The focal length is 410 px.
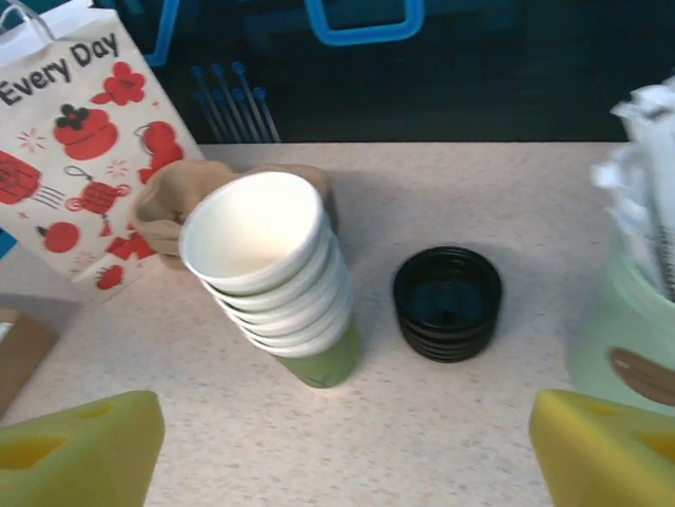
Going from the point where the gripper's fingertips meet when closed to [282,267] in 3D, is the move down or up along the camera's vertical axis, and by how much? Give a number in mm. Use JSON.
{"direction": "up", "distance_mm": 29}

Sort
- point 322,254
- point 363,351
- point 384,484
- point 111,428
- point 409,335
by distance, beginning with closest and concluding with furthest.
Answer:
point 111,428, point 322,254, point 384,484, point 409,335, point 363,351

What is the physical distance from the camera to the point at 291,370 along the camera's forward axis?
1.124ft

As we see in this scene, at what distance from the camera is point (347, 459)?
0.337m

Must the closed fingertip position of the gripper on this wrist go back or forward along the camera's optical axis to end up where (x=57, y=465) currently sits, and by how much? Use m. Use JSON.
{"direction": "back", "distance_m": 0.031}

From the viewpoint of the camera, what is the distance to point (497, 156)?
20.42 inches

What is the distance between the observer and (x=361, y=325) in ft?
1.353

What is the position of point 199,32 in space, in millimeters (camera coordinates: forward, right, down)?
(549, -187, -302)

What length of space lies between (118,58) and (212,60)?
204mm

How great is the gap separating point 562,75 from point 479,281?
27.2 cm

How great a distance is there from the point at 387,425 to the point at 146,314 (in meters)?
0.316

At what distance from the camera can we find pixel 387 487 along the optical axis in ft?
1.042

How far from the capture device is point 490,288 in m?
0.338

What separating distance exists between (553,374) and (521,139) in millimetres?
313

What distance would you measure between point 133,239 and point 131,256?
25 mm

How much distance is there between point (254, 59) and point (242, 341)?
1.234 ft

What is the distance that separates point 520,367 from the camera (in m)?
0.351

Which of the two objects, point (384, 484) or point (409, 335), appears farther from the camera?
point (409, 335)

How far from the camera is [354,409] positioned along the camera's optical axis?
362 millimetres

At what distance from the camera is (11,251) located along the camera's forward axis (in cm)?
64.0

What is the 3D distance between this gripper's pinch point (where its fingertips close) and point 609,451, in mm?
50

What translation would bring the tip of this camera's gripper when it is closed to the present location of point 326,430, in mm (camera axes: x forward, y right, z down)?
(263, -12, 114)

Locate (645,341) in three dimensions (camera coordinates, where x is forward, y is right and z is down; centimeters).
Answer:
(22.9, 17.2, 4.7)

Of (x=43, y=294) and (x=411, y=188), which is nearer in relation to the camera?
(x=411, y=188)

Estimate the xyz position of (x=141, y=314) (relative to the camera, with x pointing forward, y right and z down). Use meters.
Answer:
(0.492, -0.236, 0.068)

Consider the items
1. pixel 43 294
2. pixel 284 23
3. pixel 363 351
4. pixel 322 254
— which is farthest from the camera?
pixel 43 294

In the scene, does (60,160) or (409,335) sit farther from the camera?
(60,160)
